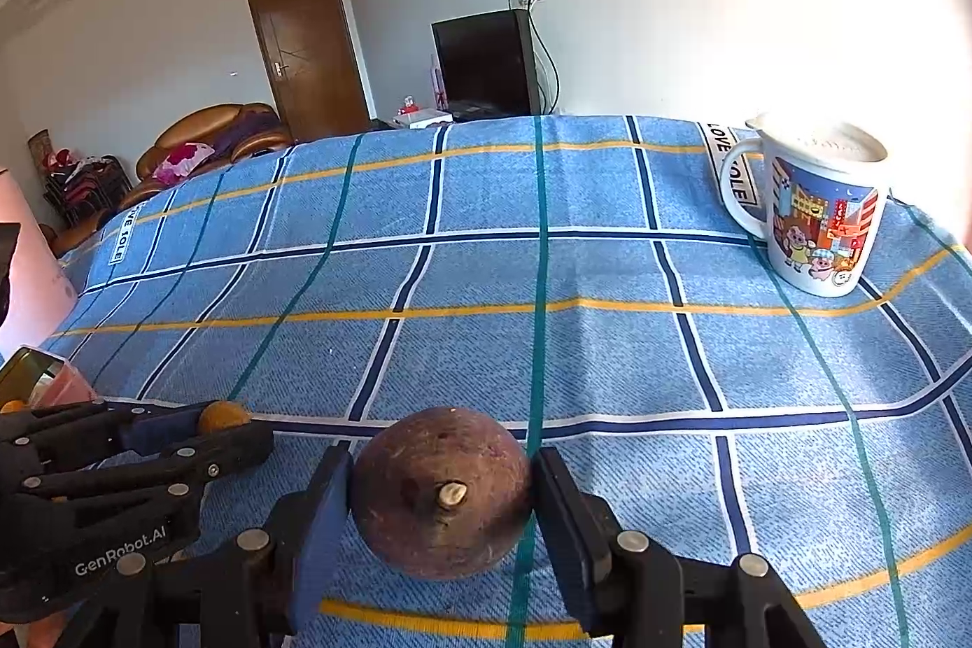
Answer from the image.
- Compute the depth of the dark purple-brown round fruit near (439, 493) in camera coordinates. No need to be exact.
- 9 cm
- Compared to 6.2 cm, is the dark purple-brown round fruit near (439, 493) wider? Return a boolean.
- False
